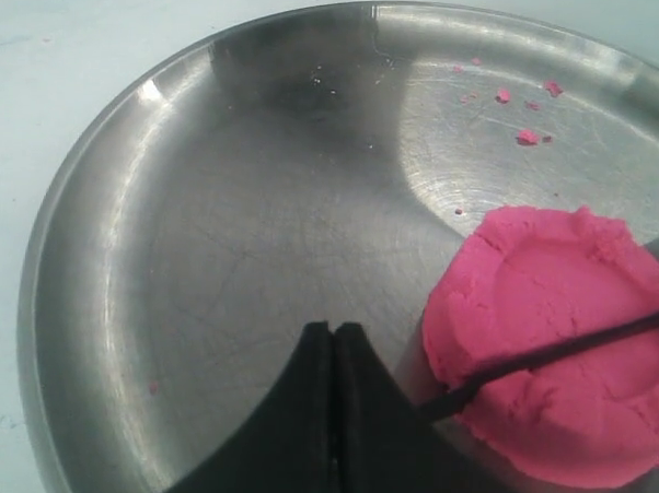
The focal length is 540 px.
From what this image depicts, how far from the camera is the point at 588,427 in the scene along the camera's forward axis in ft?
0.374

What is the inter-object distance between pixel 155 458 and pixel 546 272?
10.3cm

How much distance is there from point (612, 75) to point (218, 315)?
0.197 meters

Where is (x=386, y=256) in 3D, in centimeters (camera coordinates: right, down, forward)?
(1.8, 0.3, 16.8)

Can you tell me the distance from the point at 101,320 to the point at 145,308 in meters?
0.011

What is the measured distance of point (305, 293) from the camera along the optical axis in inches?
6.12

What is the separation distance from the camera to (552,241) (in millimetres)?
145

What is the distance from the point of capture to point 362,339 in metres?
0.107

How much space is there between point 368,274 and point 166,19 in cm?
15.7

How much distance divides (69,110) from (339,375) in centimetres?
15.3

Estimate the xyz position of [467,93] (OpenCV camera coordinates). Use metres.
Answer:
(0.059, -0.065, 0.228)

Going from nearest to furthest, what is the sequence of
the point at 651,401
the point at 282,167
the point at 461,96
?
the point at 651,401 → the point at 282,167 → the point at 461,96

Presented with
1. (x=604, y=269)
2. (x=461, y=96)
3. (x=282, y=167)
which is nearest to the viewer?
(x=604, y=269)

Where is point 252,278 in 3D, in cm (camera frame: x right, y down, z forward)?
(-2.2, 0.9, 15.6)

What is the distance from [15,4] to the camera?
0.747ft

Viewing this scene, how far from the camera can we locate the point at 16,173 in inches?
6.75

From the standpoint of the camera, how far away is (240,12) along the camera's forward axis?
24.8 centimetres

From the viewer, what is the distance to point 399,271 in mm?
165

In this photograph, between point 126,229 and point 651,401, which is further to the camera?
point 126,229

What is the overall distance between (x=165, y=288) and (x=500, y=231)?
0.092 meters

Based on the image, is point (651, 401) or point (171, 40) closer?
point (651, 401)

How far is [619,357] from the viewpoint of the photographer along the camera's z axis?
0.414ft

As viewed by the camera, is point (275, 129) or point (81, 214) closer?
point (81, 214)
